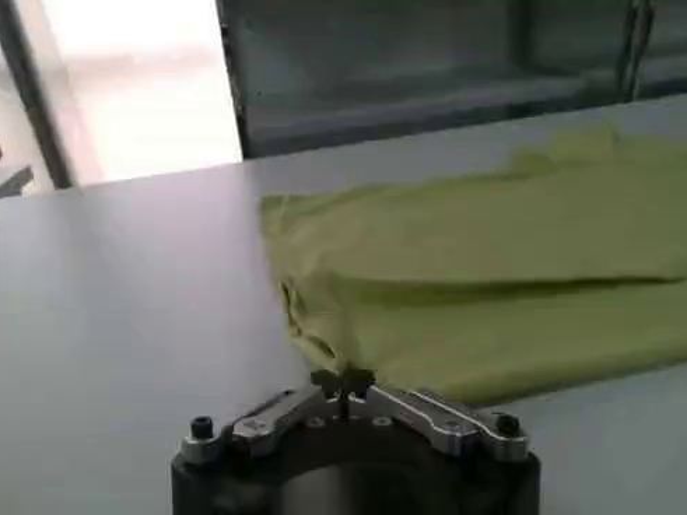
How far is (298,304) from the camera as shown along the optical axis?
29.2cm

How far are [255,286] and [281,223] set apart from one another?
96mm

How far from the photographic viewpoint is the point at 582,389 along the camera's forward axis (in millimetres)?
220

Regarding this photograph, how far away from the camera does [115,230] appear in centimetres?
44.3

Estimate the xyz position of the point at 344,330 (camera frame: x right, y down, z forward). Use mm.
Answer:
(0, 43, 268)

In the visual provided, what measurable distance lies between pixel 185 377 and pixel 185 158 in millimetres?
1591

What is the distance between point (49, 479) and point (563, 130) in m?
0.595

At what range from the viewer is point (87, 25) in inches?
57.57

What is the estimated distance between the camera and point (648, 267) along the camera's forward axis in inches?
11.85

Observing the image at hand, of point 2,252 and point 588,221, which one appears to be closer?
point 588,221

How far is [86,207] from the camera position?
511 millimetres

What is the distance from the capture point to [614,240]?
33.7cm

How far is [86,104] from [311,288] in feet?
5.373

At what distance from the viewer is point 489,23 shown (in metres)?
1.510

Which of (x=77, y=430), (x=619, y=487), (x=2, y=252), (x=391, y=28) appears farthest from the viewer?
(x=391, y=28)

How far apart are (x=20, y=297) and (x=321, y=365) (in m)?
0.259

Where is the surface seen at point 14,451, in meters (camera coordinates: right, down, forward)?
(-0.157, 0.093, 0.207)

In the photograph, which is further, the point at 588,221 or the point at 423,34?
the point at 423,34

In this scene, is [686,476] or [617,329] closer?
[686,476]

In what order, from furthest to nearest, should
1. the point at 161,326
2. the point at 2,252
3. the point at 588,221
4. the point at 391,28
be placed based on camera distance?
the point at 391,28, the point at 2,252, the point at 588,221, the point at 161,326

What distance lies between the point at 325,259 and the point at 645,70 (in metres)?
1.398

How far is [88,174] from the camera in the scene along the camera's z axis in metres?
1.668

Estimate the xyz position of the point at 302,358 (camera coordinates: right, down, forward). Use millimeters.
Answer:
(-23, 56, 253)
